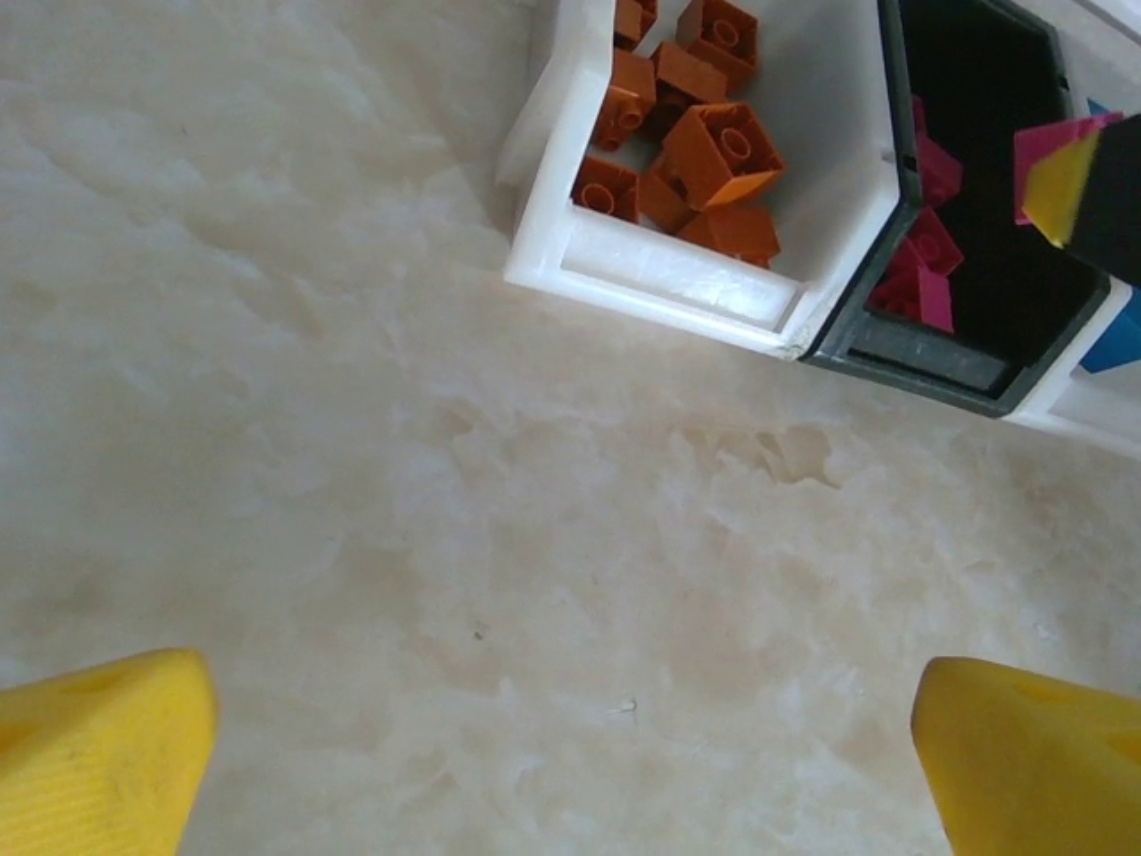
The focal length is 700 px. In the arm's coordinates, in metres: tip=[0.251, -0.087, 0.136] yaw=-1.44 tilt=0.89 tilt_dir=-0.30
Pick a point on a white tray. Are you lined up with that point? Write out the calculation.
White tray: at (642, 277)
Spot straight below the gripper: (364, 678)
Gap right in the image ≈ 0.071 m
Gap up in the image ≈ 0.127 m
Image right, in the arm's axes = (cos(yaw), sin(yaw)) = (cos(-1.44), sin(-1.44)) = (0.130, -0.991)
Image up, in the arm's axes = (-sin(yaw), cos(yaw)) = (0.991, 0.130)
Move = gap right · image right + gap up · image up = 0.071 · (0.130, -0.991) + 0.127 · (0.991, 0.130) = (0.135, -0.054) m
New position = tip + move = (0.251, -0.087) + (0.135, -0.054) = (0.386, -0.141) m
Distance to move = √(0.135² + (-0.054)²) = 0.145 m
Lined up (within 0.02 m)? 0.145 ≥ 0.02, so no
